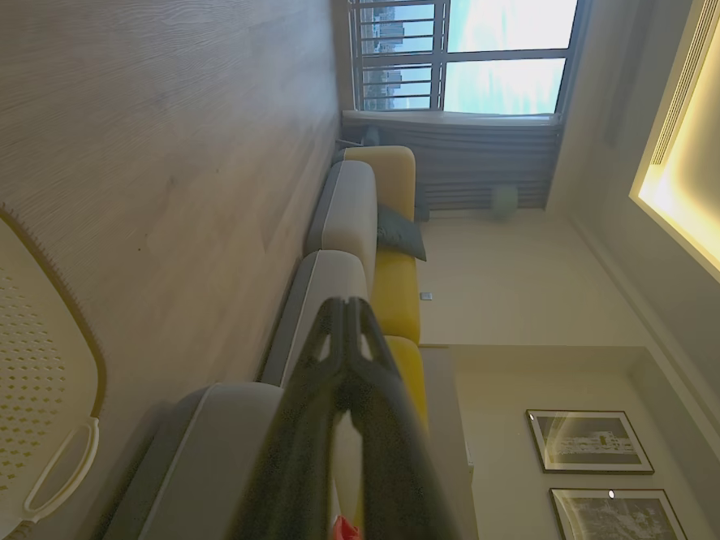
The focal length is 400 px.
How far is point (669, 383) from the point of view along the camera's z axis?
100.68 inches

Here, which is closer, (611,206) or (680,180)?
(680,180)

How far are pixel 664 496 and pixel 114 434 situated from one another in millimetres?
2919

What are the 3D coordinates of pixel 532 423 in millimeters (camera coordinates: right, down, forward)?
(1144, 1027, 2663)

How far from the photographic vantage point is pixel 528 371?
2.926 metres

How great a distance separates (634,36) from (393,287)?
10.379 ft

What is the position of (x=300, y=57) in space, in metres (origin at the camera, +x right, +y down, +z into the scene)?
(-0.331, -1.174, 2.138)

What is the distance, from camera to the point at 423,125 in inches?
147.66

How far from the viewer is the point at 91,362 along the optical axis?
464 millimetres

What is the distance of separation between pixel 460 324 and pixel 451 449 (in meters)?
1.019

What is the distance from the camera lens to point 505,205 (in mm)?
3981

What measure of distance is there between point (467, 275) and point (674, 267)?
1.484 m

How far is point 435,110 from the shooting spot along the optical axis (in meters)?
4.036

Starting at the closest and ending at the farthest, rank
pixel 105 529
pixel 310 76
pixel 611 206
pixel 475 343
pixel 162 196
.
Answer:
pixel 105 529 < pixel 162 196 < pixel 310 76 < pixel 475 343 < pixel 611 206

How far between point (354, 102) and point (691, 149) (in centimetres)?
283.0

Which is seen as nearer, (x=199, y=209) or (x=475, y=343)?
(x=199, y=209)

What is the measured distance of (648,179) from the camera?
3215mm

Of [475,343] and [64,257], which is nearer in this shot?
[64,257]

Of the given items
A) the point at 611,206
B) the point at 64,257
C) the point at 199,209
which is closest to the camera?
the point at 64,257

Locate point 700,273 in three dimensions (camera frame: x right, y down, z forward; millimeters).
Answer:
(2311, 23, 2656)

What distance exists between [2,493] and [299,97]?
2.071m

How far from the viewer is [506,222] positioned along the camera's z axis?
4.092 meters

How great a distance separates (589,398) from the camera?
2.801 meters
